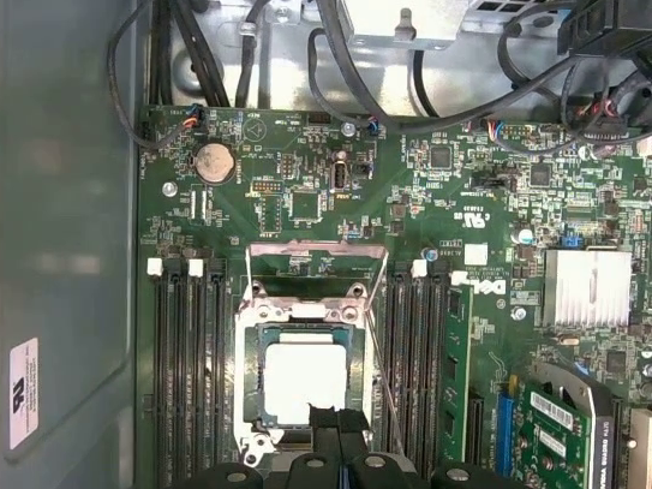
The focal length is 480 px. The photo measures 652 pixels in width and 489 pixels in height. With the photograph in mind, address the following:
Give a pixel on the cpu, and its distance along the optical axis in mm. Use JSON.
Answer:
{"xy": [304, 381], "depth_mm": 255}

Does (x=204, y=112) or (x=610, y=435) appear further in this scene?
(x=204, y=112)

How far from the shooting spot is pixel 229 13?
0.27m

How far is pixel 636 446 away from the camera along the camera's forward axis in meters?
0.28

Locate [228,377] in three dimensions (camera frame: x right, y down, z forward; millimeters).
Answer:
(-53, 73, 258)

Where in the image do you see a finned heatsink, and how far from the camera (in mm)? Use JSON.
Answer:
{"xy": [587, 286], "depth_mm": 269}

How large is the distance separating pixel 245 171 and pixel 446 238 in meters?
0.12

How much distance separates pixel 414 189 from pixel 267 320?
10.9cm

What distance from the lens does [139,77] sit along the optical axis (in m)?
0.25

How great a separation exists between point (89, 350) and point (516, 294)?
8.82 inches

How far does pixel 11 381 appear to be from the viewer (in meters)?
0.14

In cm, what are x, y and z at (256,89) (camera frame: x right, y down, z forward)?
(-4.0, -8.9, 27.1)

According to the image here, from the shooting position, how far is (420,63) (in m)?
0.27

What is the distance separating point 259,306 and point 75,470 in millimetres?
111

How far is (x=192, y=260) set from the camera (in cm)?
23.7

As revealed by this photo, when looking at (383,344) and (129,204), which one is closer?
(129,204)

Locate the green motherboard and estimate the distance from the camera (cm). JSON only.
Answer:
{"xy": [287, 180], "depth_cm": 26.0}

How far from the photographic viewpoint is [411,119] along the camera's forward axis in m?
0.27

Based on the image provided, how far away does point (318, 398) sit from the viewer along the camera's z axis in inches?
10.03

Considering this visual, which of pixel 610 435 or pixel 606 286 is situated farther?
pixel 606 286
